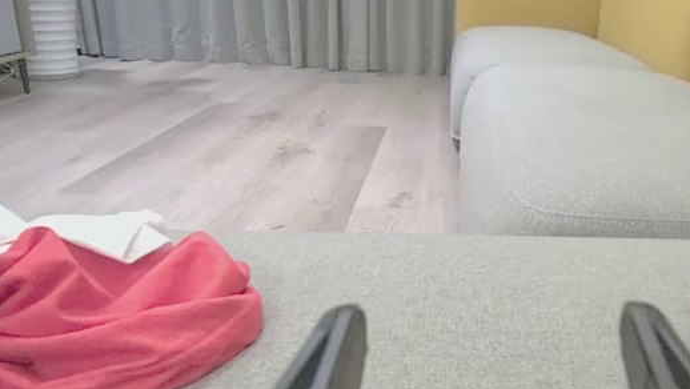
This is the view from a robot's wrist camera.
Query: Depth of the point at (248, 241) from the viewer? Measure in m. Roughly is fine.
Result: 0.48 m
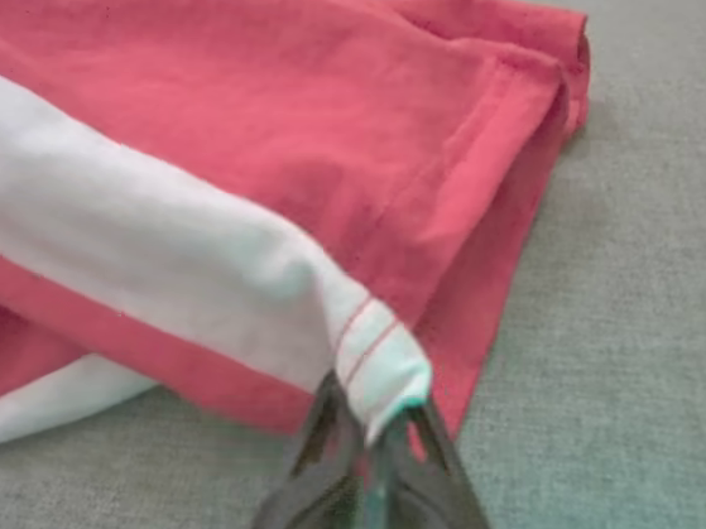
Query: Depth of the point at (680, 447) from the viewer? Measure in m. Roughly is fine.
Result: 0.11 m
